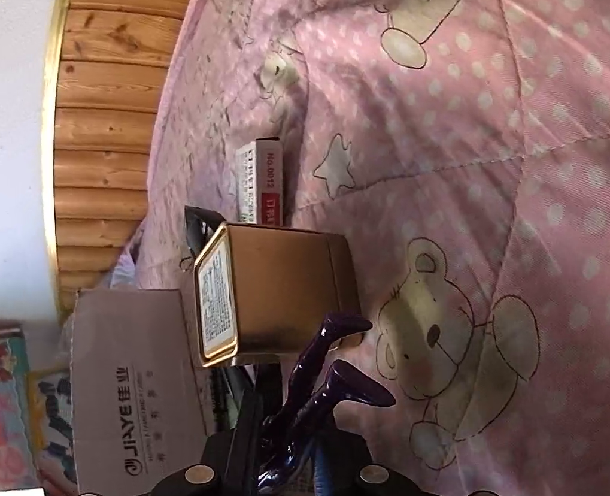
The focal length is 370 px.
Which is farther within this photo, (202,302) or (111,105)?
(111,105)

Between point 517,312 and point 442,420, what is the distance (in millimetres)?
39

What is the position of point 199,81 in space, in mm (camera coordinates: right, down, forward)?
(-123, -208, 407)

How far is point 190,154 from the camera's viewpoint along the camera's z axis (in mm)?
409

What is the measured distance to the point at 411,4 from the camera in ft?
0.36

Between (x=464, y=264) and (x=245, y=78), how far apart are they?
0.23 meters

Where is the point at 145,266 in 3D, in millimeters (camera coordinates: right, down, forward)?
(-315, 31, 685)

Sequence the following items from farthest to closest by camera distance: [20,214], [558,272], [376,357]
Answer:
[20,214] > [376,357] > [558,272]

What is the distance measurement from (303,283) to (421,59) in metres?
0.09

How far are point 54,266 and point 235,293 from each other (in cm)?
88.1

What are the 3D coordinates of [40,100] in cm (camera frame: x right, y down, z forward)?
(-44.3, -27.8, 48.3)

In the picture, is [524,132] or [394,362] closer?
[524,132]

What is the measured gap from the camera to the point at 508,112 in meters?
0.08

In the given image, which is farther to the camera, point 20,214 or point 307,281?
point 20,214

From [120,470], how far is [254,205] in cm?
24.7

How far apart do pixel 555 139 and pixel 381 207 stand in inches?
2.61

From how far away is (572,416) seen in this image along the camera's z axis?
0.06 metres

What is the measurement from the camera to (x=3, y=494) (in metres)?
0.67

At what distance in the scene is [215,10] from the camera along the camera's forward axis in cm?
38.5

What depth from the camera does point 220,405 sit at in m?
0.24

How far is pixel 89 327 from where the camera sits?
0.32 metres

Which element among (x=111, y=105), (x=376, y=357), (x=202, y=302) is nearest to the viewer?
(x=376, y=357)

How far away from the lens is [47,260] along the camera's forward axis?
753 mm
